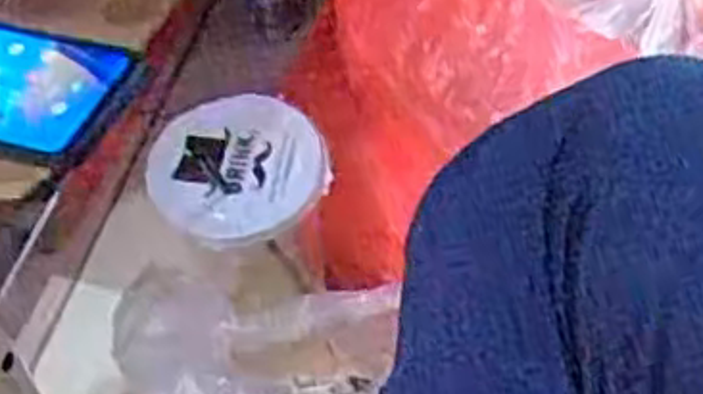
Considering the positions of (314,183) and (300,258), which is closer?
(314,183)

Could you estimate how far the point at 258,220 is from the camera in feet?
1.860

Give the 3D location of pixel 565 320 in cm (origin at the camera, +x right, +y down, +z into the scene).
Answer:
(8.4, 4.8, 44.9)

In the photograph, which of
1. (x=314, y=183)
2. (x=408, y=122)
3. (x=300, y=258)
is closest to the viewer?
(x=314, y=183)

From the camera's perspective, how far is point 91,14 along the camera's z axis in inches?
26.66

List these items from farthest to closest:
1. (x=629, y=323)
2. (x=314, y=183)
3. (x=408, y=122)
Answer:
(x=408, y=122) → (x=314, y=183) → (x=629, y=323)

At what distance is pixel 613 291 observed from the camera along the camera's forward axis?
0.449m

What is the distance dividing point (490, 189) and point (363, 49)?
0.199m

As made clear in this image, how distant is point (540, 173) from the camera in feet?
1.483

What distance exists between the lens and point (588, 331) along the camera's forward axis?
0.449 meters

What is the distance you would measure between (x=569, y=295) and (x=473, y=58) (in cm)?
16.1

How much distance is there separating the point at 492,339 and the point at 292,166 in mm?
162

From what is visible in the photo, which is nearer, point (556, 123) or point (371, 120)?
point (556, 123)

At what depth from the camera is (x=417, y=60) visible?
59.7 cm

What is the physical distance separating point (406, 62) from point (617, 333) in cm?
21.5

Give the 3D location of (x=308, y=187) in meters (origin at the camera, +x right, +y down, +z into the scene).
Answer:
(-0.021, -0.005, 0.564)

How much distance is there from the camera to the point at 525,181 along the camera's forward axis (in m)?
0.454

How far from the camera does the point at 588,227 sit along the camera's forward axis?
1.470 ft

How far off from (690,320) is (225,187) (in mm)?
239

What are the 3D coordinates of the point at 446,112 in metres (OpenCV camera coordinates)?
(0.048, -0.043, 0.585)

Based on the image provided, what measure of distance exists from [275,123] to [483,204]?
0.161 metres

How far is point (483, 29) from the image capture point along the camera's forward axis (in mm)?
565

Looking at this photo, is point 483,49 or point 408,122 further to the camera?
point 408,122
